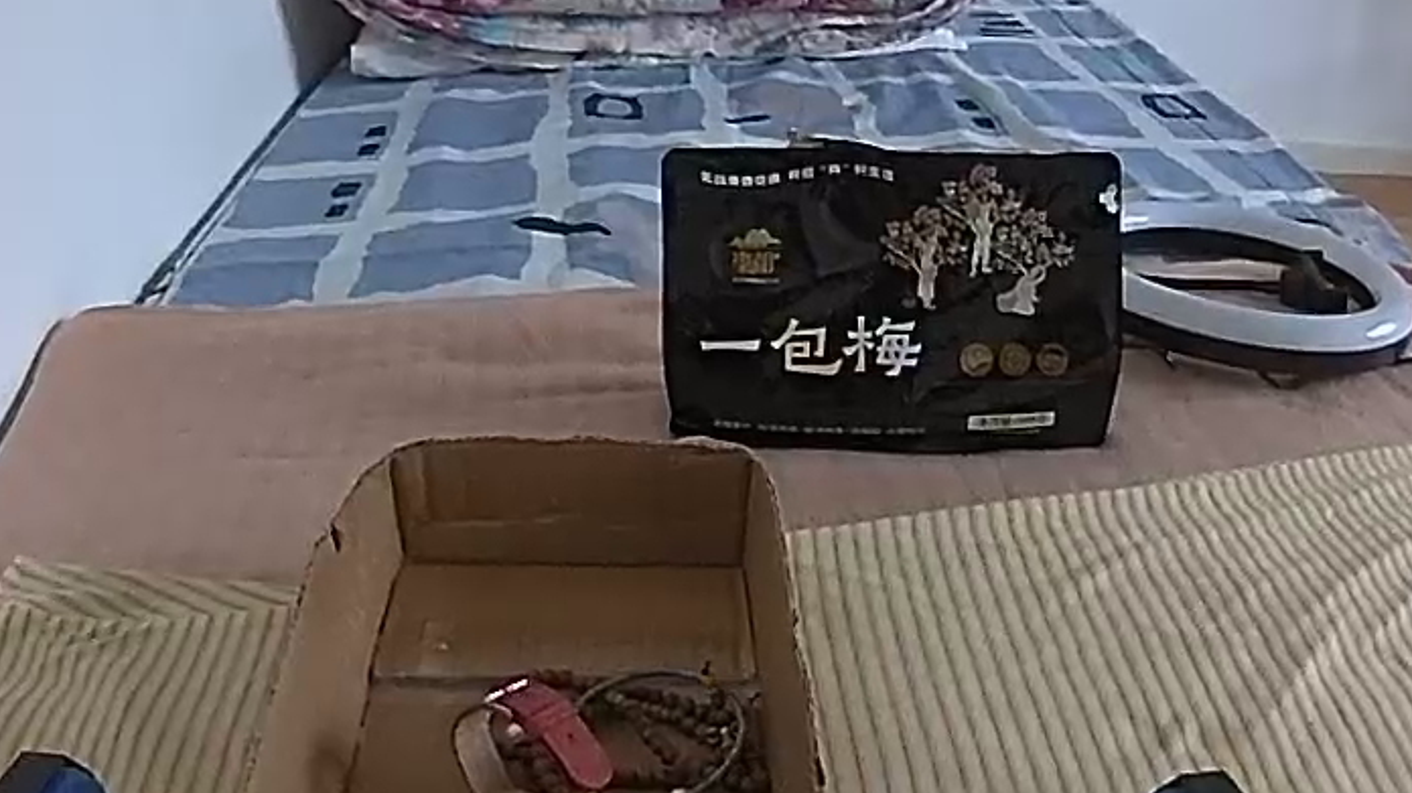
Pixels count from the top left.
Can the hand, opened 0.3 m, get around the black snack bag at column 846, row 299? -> Yes
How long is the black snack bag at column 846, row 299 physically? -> 0.232 m end to end.
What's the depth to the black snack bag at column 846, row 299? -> 0.615 m, roughly.
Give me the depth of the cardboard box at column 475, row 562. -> It's about 0.553 m away.
